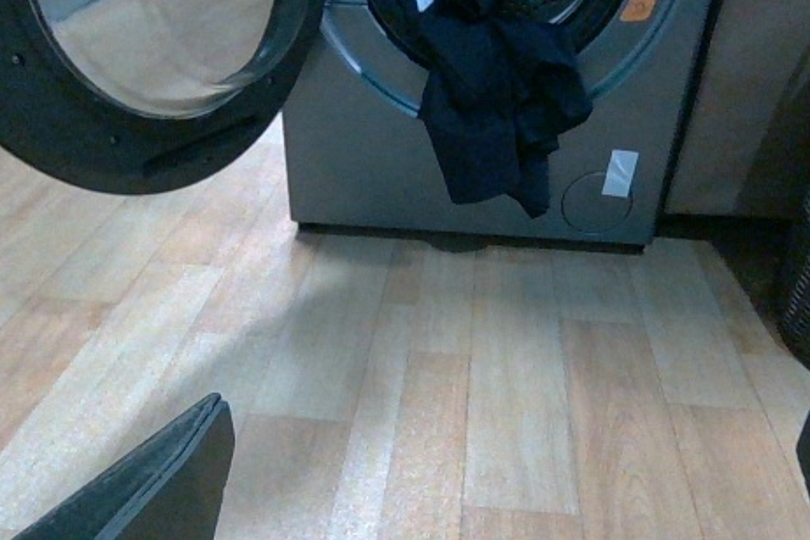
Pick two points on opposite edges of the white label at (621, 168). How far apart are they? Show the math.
Physical size ~ 7.2 cm
Opposite edges: (615, 195), (625, 151)
Size in the image = sqrt((625 - 615)**2 + (195 - 151)**2) = 45 px
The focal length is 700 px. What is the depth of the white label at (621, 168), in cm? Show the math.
Distance from the camera = focal length * physical size / size in the image = 700 * 7.2 / 45 = 112.0 cm
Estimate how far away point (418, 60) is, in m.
0.983
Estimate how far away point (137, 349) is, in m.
0.942
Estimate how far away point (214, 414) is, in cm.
9.6
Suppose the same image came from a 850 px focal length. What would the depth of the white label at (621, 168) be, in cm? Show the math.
Distance from the camera = focal length * physical size / size in the image = 850 * 7.2 / 45 = 136.0 cm
